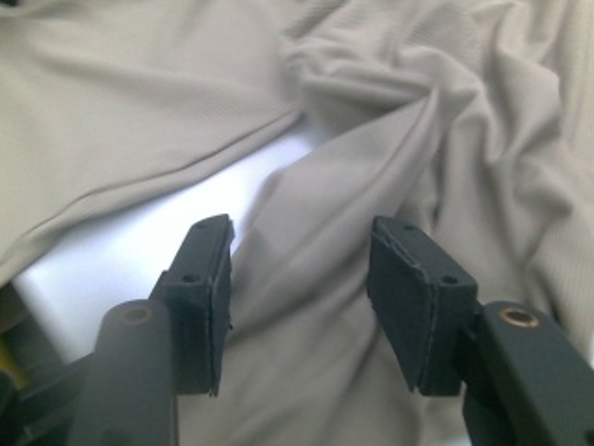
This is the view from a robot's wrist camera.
Q1. Taking the spot at pixel [310, 216] as the closer one, how much farther is the spot at pixel [106, 151], in centimeters? A rough figure will do.
A1. 4 cm

Q2. Which one is less deep in the scene, the spot at pixel [123, 132] or the spot at pixel [231, 420]?
A2. the spot at pixel [231, 420]

Q3. Tell me the distance from the viewpoint to the spot at pixel [379, 54]. (Unit: centimeters) A rough figure will do.
A3. 18 cm

Q4. In this picture, how far from the camera is the spot at pixel [535, 168], in centimeters? A rough figure will do.
A4. 15 cm

Q5. From the camera, how far is the spot at pixel [255, 248], in centimeters? A rough figure will do.
A5. 13 cm

Q6. I'm wondering how far the spot at pixel [535, 168] is from the spot at pixel [231, 420]. (Unit: centimeters) A rough figure will do.
A6. 13 cm

